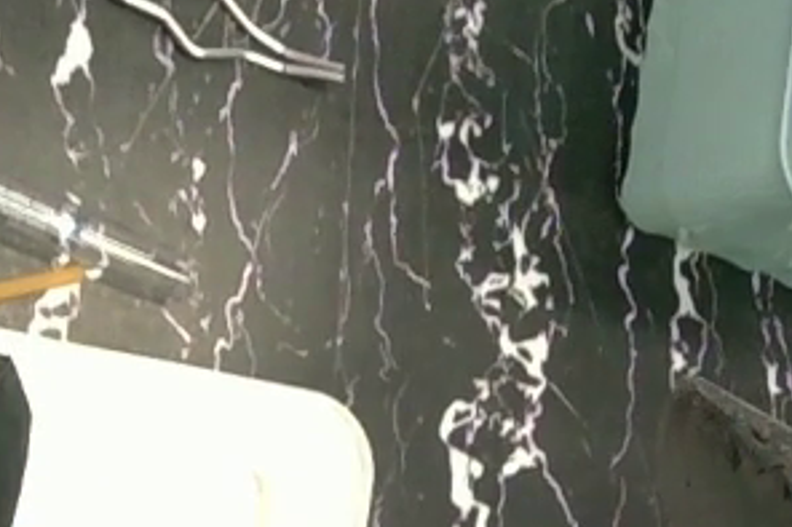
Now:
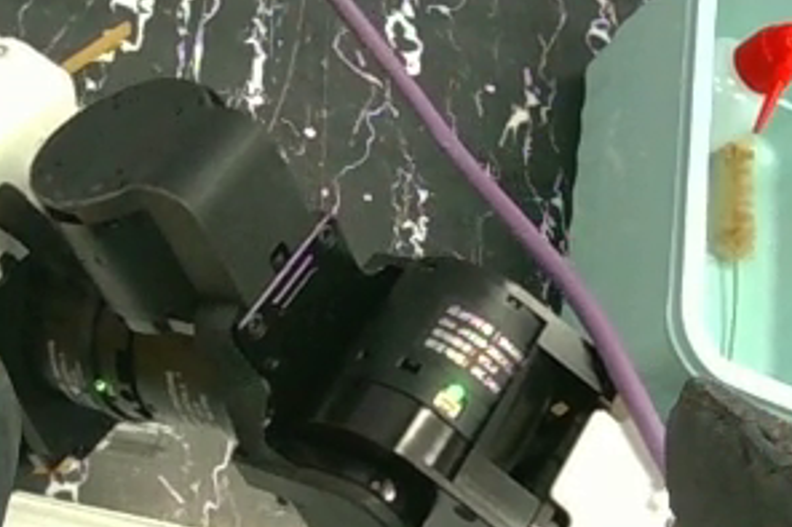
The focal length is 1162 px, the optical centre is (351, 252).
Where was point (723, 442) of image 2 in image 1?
on the gripper
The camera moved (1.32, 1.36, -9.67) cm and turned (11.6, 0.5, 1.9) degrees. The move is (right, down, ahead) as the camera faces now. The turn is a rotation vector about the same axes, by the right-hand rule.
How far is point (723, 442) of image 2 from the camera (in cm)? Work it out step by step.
Match in image 1: it moves with the camera, so can't triangulate
Estimated depth ≈ 12.7 cm
